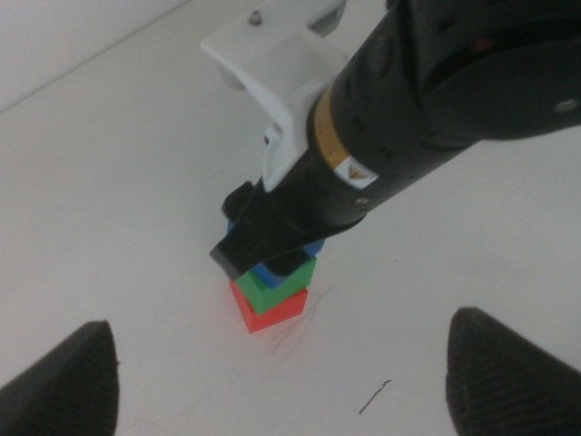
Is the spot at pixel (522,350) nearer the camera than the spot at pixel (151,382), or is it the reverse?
Between the spot at pixel (522,350) and the spot at pixel (151,382), the lens is nearest to the spot at pixel (522,350).
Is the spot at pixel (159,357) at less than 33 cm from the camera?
no
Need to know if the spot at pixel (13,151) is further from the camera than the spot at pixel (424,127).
yes
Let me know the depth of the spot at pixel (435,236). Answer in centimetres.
As far as I can tell, the spot at pixel (435,236) is 54.7 cm from the camera.
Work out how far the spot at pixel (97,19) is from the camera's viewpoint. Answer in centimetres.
In this image, the depth of the spot at pixel (97,19) is roughly 61.3 cm.
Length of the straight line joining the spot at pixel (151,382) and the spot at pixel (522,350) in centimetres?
The distance of the spot at pixel (151,382) from the spot at pixel (522,350) is about 41.4 cm.
